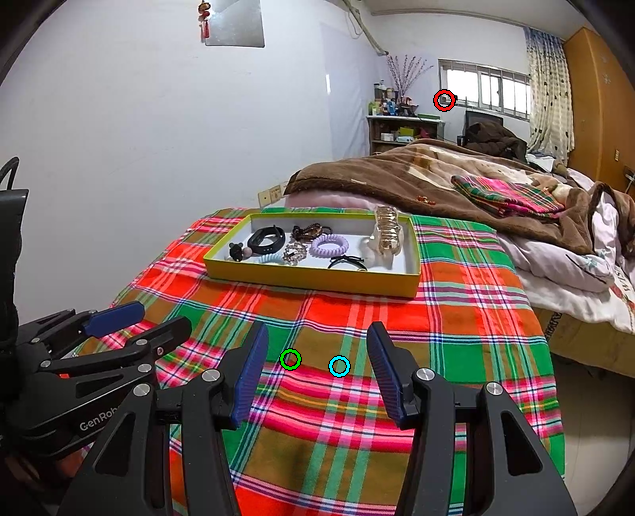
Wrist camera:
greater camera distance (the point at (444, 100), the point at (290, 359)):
point at (444, 100)
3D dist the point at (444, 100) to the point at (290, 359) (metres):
2.844
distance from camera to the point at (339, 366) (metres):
0.201
